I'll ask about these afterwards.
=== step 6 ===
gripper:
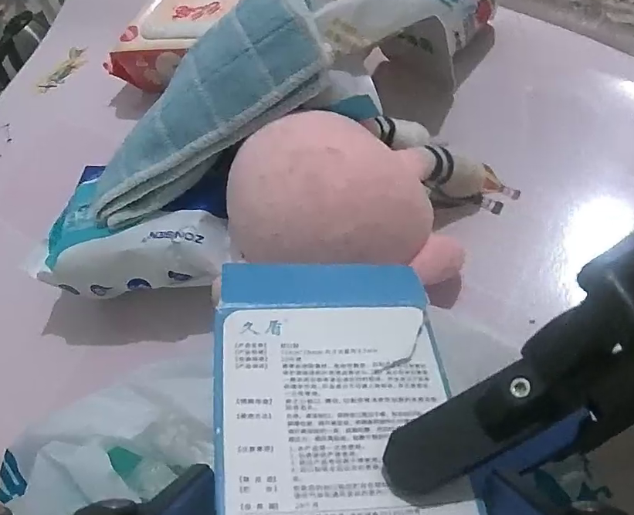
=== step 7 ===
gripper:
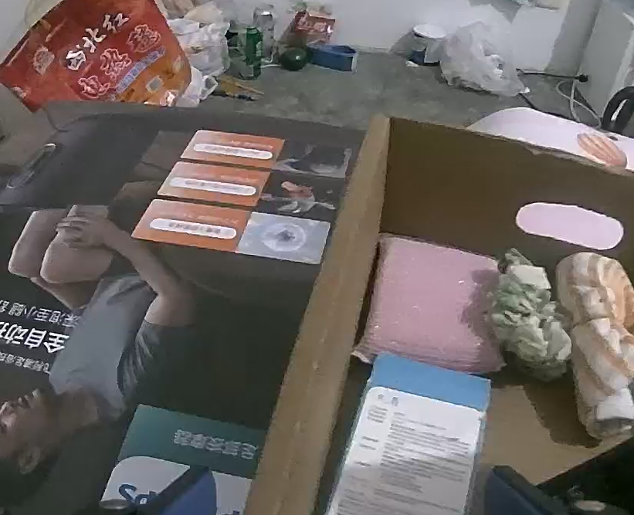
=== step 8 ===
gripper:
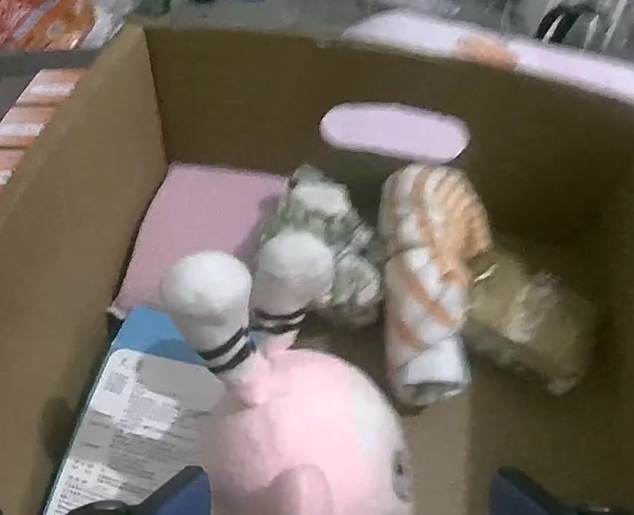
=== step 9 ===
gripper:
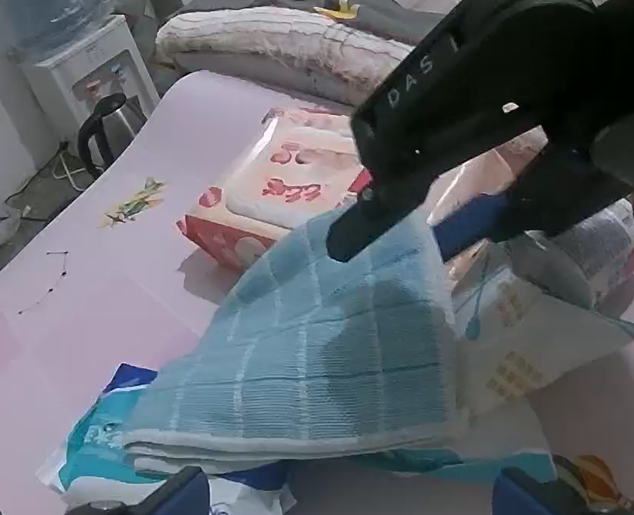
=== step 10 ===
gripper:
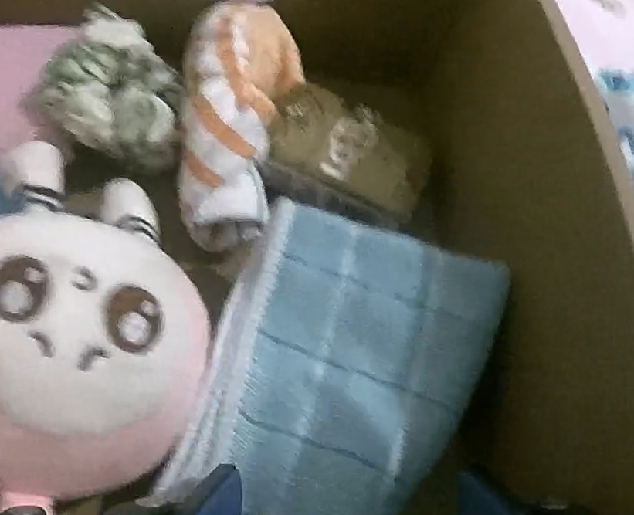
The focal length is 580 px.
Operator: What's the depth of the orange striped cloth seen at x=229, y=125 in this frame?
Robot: 227 millimeters
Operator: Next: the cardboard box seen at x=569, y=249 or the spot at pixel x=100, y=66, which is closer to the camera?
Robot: The cardboard box seen at x=569, y=249
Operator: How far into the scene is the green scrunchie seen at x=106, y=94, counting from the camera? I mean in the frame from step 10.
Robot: 219 millimeters
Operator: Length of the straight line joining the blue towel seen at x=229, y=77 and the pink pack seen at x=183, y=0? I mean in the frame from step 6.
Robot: 161 millimeters
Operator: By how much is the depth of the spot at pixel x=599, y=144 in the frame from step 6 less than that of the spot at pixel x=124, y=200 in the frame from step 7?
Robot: 243 millimeters
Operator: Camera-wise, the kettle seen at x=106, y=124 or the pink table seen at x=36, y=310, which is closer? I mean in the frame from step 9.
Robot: The pink table
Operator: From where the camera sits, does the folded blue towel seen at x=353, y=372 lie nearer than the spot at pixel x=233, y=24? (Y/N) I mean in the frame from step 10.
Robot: Y
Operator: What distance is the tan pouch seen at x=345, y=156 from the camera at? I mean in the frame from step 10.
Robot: 249 millimeters
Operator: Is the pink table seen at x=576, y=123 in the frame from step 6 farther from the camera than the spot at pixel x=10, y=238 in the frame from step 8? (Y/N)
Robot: Y
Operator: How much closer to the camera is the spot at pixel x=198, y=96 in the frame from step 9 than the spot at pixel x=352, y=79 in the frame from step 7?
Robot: 1128 millimeters
